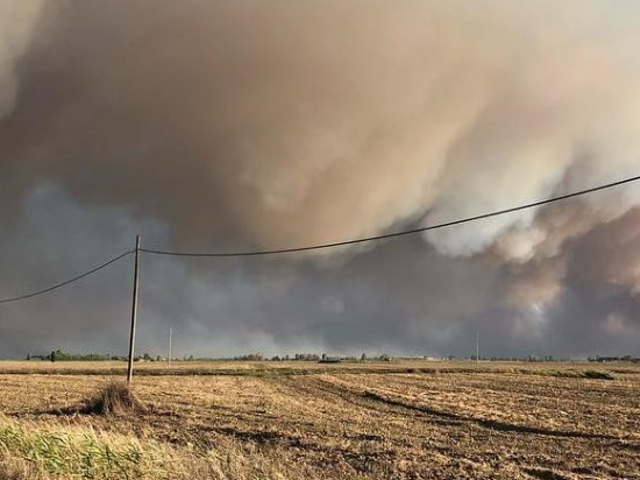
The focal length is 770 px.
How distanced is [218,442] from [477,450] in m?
10.6

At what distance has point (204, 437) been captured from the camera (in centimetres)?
3533

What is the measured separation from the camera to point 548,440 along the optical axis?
1338 inches

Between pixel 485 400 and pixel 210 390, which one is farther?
pixel 210 390

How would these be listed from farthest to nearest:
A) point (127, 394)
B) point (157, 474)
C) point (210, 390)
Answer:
1. point (210, 390)
2. point (127, 394)
3. point (157, 474)

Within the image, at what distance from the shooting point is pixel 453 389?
74.1m

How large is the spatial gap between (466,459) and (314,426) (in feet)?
46.4

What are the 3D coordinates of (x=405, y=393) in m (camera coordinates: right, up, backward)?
(7.74, -13.49, -69.69)

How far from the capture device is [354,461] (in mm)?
27789

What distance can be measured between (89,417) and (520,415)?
24.2 metres

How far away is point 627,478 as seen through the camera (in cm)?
2383

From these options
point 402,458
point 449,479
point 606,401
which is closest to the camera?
point 449,479

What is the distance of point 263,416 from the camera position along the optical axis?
1832 inches

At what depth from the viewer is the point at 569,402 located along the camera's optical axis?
5679 centimetres

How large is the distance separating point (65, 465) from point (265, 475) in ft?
20.5

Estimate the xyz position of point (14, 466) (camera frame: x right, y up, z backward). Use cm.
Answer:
(-685, -507, -1882)

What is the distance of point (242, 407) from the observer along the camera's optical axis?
53583 mm

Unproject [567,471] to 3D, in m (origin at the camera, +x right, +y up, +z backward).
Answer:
(8.04, -7.45, -25.23)

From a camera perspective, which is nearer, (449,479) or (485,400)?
(449,479)

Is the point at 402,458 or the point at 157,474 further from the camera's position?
the point at 402,458

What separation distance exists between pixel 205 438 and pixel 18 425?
36.5 feet

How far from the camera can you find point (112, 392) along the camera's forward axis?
158ft

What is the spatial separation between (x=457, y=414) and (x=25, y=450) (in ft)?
103
